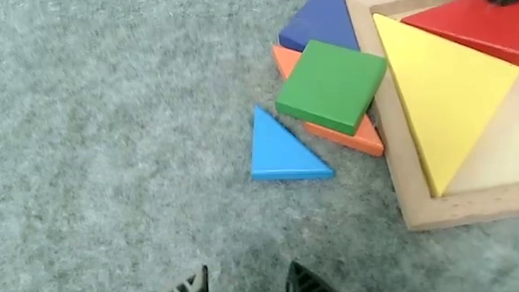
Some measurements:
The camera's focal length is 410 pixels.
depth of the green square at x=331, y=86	16.3 centimetres
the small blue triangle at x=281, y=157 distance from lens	16.1 centimetres
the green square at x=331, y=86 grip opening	3.4 centimetres
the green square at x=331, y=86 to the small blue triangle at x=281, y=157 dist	3.4 centimetres
